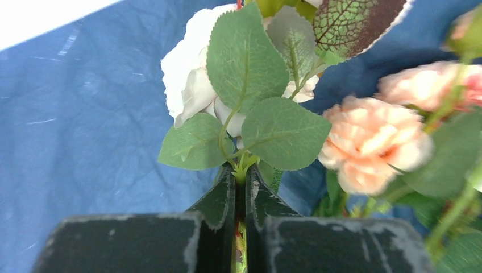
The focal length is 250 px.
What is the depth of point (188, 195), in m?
0.192
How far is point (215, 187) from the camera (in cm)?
10.3
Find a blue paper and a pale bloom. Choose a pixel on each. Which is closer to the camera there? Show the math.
Blue paper: pixel (86, 120), depth: about 17.6 cm
Pale bloom: pixel (377, 139), depth: about 14.5 cm
Comparison: 14.5 < 17.6
Closer to the camera: pale bloom
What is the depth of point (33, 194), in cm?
18.1
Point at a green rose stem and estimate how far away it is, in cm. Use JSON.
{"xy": [436, 238], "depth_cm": 17.7}
